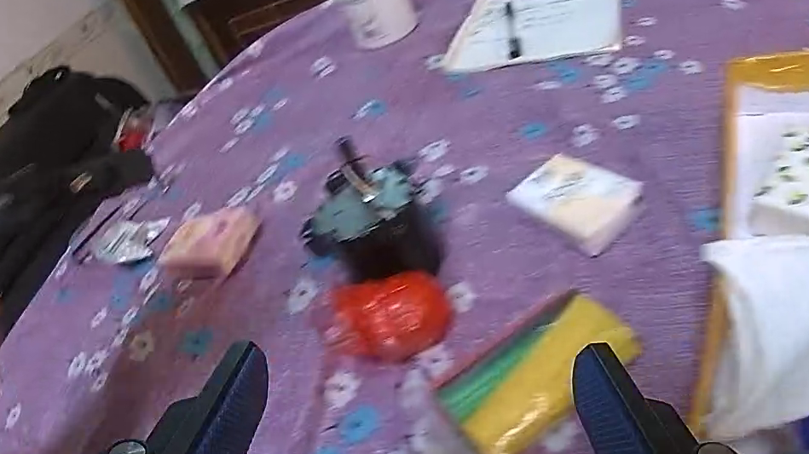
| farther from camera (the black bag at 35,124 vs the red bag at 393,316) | The black bag |
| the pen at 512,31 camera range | 51 cm |
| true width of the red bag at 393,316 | 6 cm |
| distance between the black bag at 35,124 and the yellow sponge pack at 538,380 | 154 cm |
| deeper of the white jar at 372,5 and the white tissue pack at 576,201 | The white jar |
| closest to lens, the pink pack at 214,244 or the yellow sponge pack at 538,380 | The yellow sponge pack |
